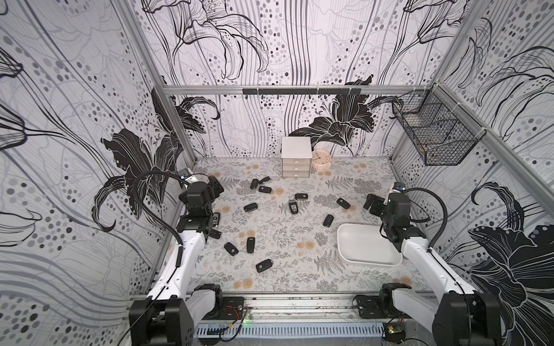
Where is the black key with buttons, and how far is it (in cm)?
(253, 206), 101.9 cm
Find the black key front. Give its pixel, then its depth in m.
(262, 266), 0.834 m
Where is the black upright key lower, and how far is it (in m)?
(250, 240), 0.903 m
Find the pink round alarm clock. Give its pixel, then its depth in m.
(320, 158), 1.198 m
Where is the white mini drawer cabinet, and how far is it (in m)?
(296, 151), 1.069 m
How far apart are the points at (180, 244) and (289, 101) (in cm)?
77.7
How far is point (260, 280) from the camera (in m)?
0.82
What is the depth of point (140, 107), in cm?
81.0
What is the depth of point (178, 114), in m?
1.04
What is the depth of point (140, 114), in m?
0.81
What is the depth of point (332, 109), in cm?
104.3
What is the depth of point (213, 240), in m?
0.92
